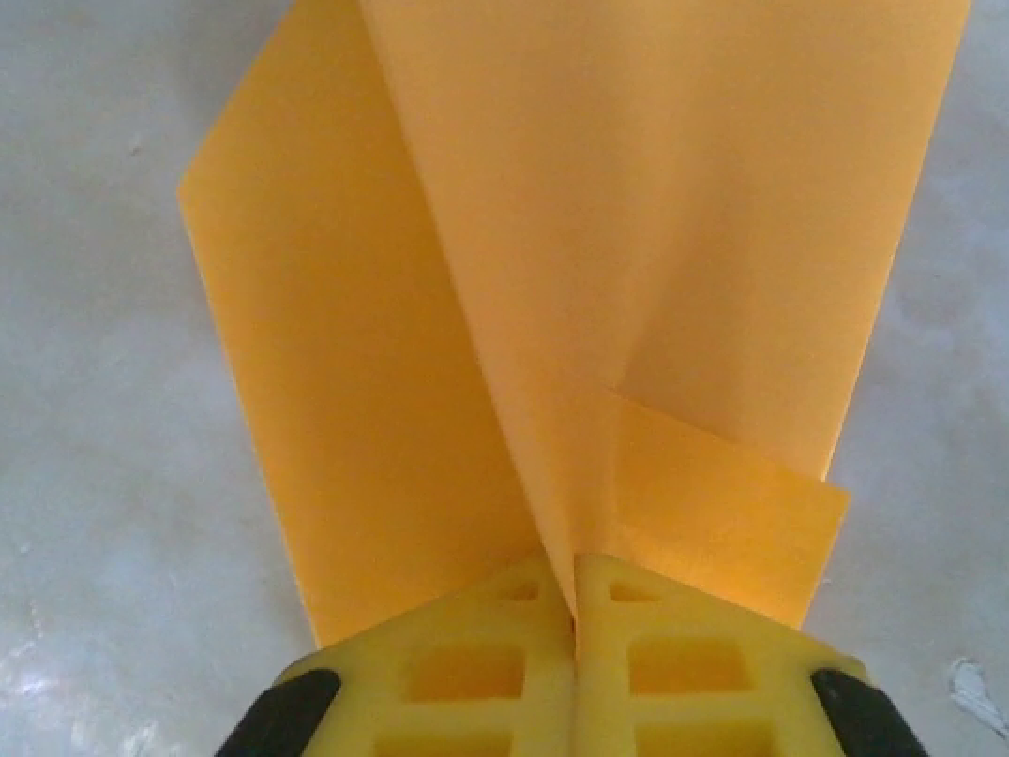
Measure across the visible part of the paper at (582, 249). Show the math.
Actual size ≈ 10.2 cm
Edges: (195, 249), (893, 249)
Size in pixels = 893 − 195 = 698 px
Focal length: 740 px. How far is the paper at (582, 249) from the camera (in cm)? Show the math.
Distance = focal length × actual size ÷ size in pixels = 740 × 10.2 ÷ 698 = 10.8 cm
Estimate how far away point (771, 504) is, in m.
0.100
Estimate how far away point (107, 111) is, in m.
0.104
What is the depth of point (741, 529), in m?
0.099
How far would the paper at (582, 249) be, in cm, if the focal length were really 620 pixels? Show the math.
Distance = focal length × actual size ÷ size in pixels = 620 × 10.2 ÷ 698 = 9.1 cm
